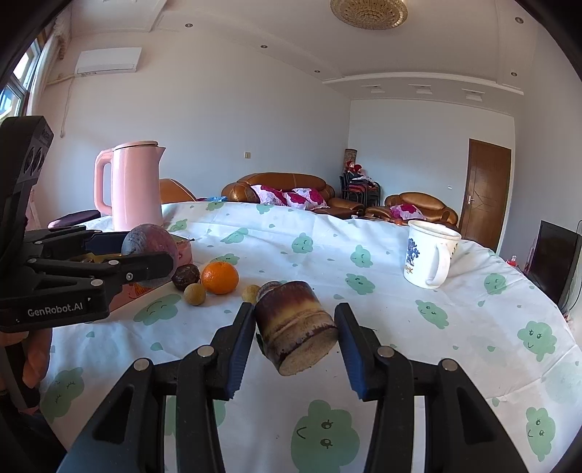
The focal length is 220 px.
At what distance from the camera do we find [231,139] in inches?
103.50

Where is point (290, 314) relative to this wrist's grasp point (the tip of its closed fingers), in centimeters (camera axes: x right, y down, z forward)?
(-0.3, -0.8, -3.2)

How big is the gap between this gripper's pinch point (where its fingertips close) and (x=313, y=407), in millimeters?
77

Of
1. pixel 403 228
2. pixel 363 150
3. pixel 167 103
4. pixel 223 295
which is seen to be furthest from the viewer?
pixel 363 150

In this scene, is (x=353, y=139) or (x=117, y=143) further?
(x=353, y=139)

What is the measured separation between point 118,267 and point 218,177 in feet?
9.473

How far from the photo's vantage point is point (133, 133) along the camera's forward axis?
67.37 inches

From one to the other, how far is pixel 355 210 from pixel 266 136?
179.7 cm

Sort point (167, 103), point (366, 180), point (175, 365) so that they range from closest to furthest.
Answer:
point (175, 365) → point (167, 103) → point (366, 180)

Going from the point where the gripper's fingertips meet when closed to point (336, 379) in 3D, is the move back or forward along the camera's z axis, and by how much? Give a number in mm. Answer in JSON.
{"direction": "forward", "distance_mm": 28}

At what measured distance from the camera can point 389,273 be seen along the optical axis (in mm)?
365

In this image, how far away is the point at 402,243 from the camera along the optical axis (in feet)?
1.375

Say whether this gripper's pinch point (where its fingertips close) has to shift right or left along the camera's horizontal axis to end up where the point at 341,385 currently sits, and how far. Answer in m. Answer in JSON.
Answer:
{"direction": "right", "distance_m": 0.037}

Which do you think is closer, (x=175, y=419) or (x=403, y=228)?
(x=175, y=419)

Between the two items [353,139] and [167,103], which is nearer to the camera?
[167,103]

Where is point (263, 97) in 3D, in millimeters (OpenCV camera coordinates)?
(-439, -2257, 2709)

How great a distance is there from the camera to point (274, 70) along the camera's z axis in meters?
2.624

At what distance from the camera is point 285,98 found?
2968mm

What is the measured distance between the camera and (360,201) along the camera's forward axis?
12.793ft

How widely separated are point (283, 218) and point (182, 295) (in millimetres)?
299

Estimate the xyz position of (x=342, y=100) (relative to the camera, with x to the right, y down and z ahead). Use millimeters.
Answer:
(1024, -3185, 3877)

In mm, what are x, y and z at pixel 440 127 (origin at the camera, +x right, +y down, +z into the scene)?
(2701, -2269, 2993)

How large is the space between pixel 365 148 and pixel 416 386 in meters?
4.841

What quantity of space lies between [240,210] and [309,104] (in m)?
3.782

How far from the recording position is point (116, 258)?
104mm

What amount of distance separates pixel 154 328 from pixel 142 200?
36.4 centimetres

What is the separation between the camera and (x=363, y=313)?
9.78 inches
